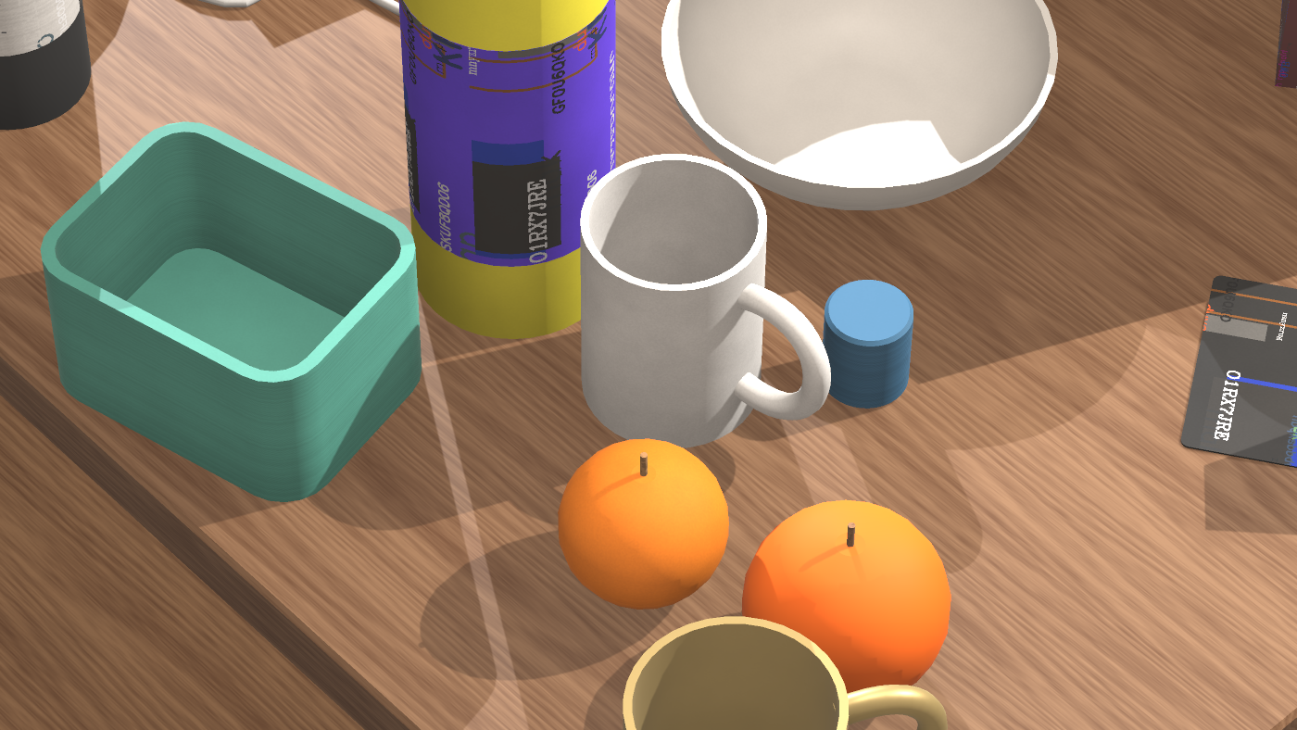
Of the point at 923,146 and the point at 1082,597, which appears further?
the point at 923,146

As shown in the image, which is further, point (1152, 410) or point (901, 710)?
point (1152, 410)

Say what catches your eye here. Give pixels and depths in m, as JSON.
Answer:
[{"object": "bin", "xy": [241, 294], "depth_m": 1.571}, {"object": "mug", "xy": [686, 333], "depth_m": 1.479}]

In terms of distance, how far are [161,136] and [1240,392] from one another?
15.98 inches

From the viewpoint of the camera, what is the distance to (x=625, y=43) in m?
1.663

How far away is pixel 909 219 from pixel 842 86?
7.1 cm

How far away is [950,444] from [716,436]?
0.085 meters

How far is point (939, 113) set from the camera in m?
1.633

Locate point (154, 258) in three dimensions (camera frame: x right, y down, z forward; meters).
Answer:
(-0.184, -0.040, 1.573)

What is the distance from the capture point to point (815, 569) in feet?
4.626

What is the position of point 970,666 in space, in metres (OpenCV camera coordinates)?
(0.112, 0.105, 1.463)

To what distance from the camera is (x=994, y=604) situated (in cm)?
148.1

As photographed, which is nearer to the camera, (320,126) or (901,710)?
(901,710)

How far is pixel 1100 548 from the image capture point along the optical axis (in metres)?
1.498

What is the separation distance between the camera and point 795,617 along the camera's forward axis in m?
1.409

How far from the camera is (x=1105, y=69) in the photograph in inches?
65.15

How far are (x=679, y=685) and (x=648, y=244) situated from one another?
0.206m

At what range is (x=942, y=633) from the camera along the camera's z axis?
56.18 inches
